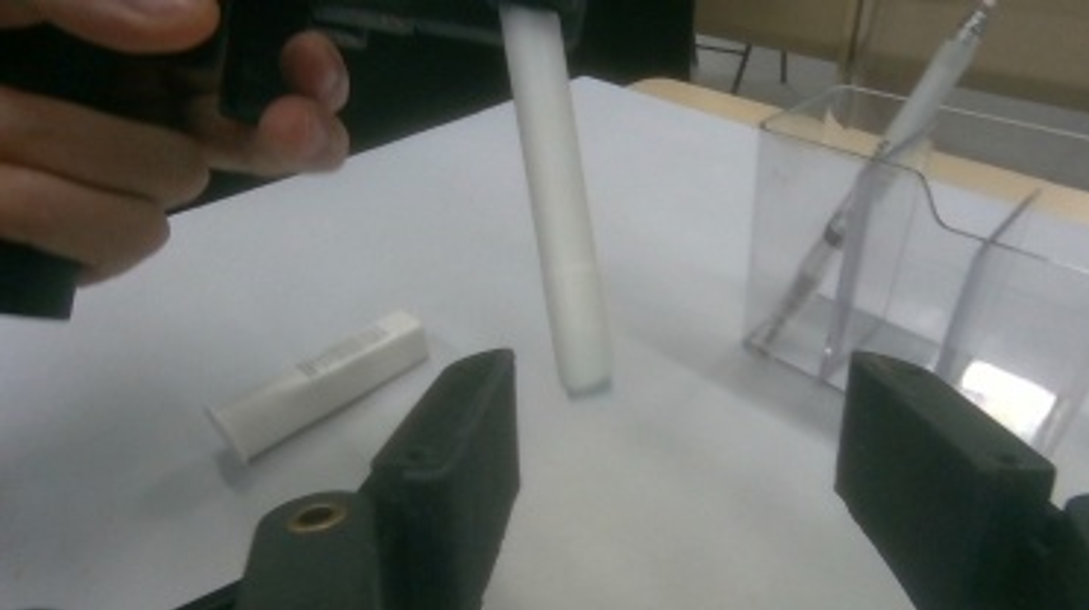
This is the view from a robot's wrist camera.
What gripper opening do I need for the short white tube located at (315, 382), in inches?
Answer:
About 0.9 in across.
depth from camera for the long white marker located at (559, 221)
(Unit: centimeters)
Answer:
I'd say 13.7 cm.
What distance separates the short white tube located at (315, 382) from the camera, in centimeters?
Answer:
The camera is 25.8 cm from the short white tube located at (315, 382).
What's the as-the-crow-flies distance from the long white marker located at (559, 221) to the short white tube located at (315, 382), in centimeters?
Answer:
About 16.9 cm.
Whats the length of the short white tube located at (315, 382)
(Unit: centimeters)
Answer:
close to 8.9 cm
